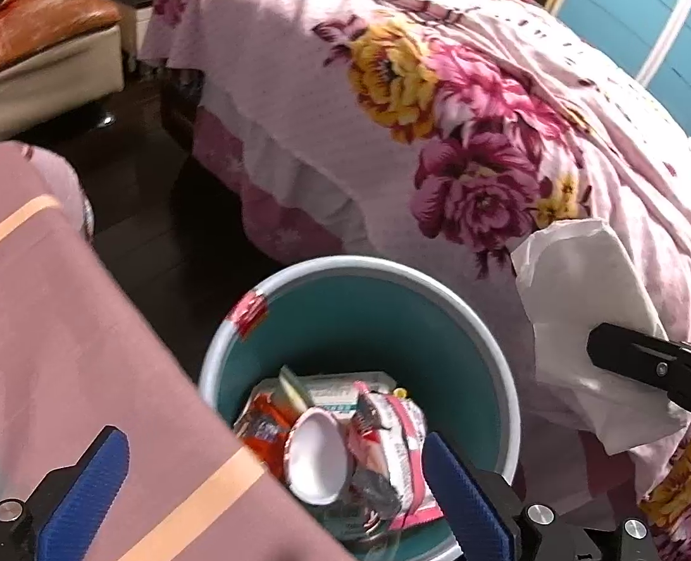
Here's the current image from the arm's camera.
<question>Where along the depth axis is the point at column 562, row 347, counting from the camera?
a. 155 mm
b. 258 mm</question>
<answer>a</answer>
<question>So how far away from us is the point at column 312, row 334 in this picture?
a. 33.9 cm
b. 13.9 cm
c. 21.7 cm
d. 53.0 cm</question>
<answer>a</answer>
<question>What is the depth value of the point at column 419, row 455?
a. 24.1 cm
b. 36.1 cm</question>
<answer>a</answer>
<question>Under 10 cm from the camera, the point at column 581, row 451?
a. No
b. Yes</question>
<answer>a</answer>
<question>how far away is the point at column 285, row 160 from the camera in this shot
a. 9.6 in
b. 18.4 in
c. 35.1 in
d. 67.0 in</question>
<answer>b</answer>
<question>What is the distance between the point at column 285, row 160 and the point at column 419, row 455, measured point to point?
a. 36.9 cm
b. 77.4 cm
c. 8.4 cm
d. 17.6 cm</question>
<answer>a</answer>
